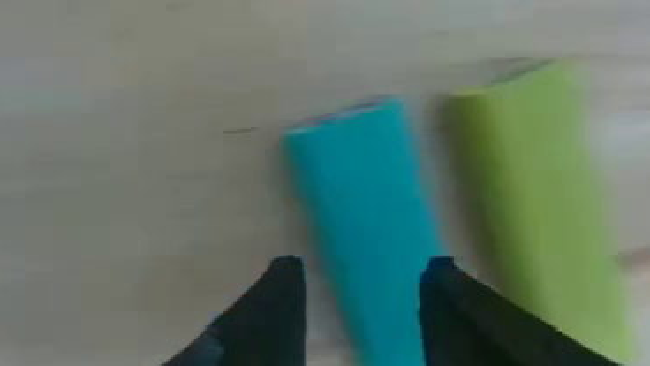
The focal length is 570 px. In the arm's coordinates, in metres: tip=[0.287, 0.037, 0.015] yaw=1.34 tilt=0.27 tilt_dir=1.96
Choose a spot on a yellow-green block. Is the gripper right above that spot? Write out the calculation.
Yellow-green block: pixel (525, 161)
Spot straight below the gripper: (352, 267)
Offset right in the picture ≈ 0.039 m
Offset up in the picture ≈ 0.021 m
Picture right, in the arm's axes = (cos(yaw), sin(yaw)) = (cos(1.34), sin(1.34)) = (0.229, 0.973)
Picture up, in the arm's axes = (-sin(yaw), cos(yaw)) = (-0.973, 0.229)
Move = offset right * picture right + offset up * picture up = 0.039 * (0.229, 0.973) + 0.021 * (-0.973, 0.229) = (-0.012, 0.043) m
Target = tip + move = (0.287, 0.037) + (-0.012, 0.043) = (0.275, 0.080) m
Length of the move = sqrt((-0.012)^2 + 0.043^2) = 0.045 m
Lined up (within 0.02 m)? 0.045 >= 0.02, so no
